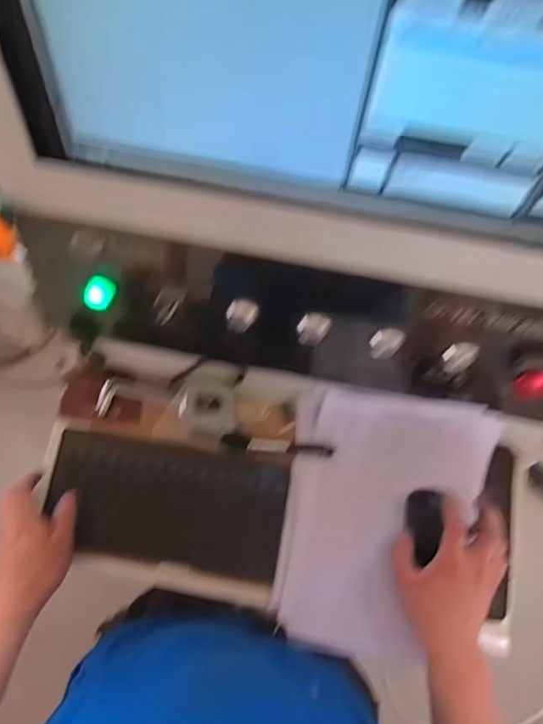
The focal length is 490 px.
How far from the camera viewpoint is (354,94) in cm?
35.6

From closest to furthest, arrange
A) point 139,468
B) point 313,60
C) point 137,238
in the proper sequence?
point 313,60 → point 137,238 → point 139,468

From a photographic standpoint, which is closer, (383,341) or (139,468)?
(383,341)

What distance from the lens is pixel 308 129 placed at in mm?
382

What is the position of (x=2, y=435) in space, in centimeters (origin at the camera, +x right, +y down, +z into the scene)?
(-96.8, 27.5, 169.5)

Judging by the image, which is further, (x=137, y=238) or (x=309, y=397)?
(x=309, y=397)

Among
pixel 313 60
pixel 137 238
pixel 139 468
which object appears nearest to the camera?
pixel 313 60

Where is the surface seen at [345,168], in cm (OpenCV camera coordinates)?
(5.6, -14.3, 39.4)

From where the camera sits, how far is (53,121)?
410 mm

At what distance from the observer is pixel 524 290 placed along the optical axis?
1.428 feet

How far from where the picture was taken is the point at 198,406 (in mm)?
570

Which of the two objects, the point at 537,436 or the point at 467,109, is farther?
the point at 537,436

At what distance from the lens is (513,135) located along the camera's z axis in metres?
0.358

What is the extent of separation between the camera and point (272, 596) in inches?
21.23

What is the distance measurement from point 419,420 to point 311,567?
0.712ft

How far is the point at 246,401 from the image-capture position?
2.038ft

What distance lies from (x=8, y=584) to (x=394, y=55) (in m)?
0.557

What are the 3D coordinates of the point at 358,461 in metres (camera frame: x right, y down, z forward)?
(0.105, 0.125, 0.582)

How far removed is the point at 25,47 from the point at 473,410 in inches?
21.14

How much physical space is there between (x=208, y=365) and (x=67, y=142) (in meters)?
0.261

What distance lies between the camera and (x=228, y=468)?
568 millimetres

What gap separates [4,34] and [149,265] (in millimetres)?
189

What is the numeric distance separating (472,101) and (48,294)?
43.9cm
